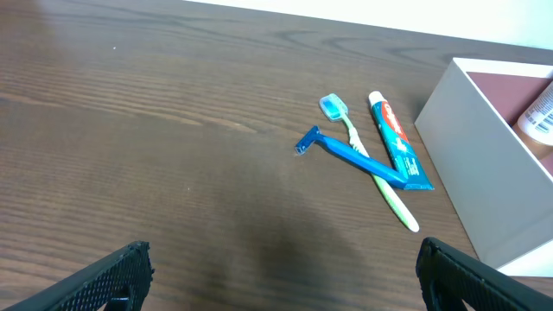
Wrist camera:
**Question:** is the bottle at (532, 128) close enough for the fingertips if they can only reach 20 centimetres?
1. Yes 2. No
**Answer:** 2. No

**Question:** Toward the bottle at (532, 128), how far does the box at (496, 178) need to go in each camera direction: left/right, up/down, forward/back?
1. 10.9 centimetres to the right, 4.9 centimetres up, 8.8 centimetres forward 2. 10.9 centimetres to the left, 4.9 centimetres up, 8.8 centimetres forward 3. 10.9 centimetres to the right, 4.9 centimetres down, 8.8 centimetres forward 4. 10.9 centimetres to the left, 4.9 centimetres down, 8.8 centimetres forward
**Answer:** 1. 10.9 centimetres to the right, 4.9 centimetres up, 8.8 centimetres forward

